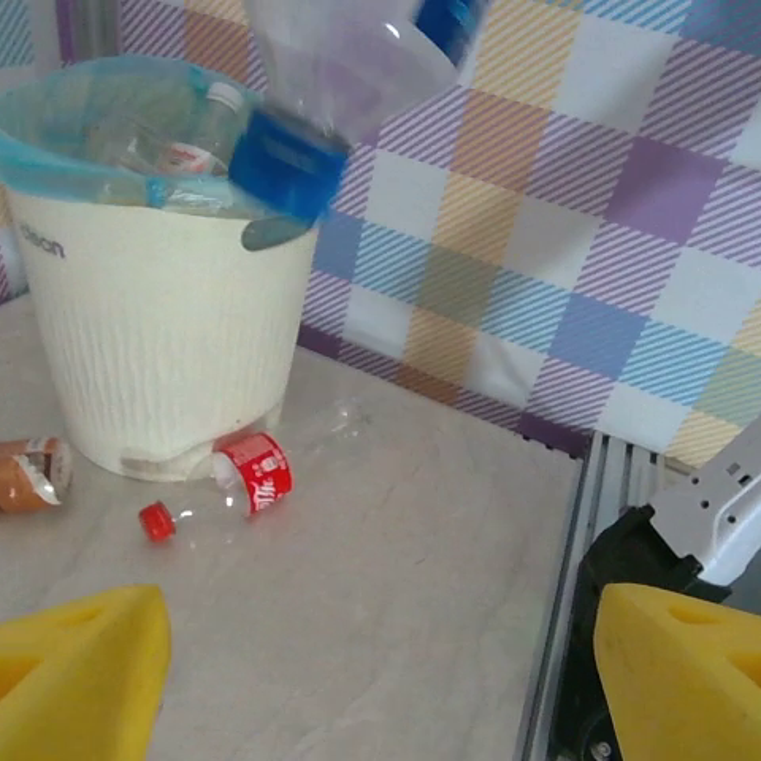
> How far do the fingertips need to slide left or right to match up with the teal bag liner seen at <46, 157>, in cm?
left by 21.0 centimetres
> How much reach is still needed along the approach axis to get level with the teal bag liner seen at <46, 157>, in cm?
about 34.7 centimetres
